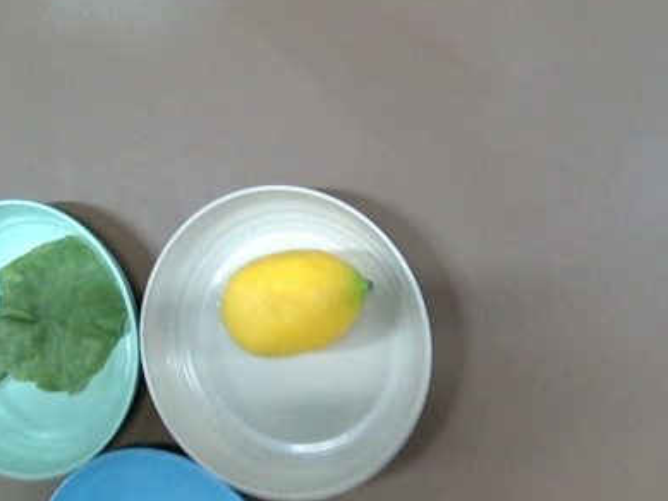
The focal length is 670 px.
- length the lemon please
[centimeters] Digits only.
= 9.2
- Is the lemon's width bigger than 10 cm? Answer yes or no.
= No
- distance from camera to the leaf seen at column 55, row 325 in centimeters? Digits only.
= 47.4
